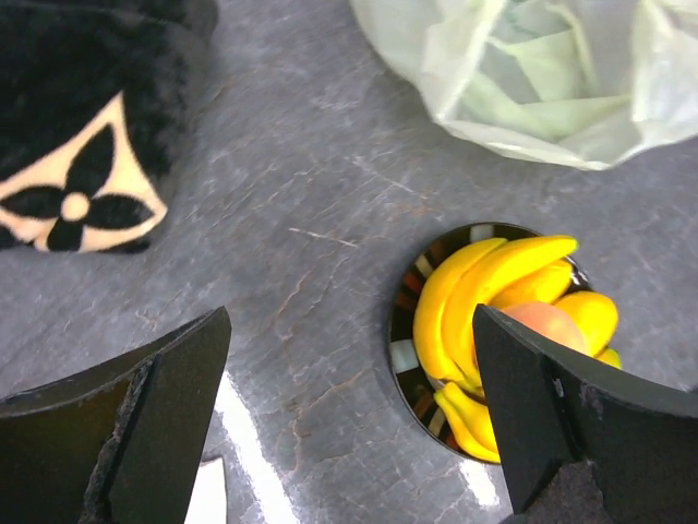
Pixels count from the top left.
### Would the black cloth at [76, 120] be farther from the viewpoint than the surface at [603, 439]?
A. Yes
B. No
A. Yes

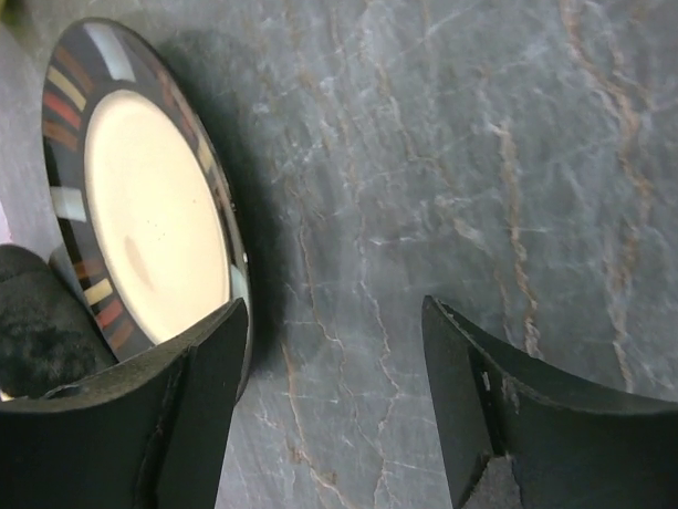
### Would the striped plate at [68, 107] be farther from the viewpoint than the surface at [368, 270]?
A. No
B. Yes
B. Yes

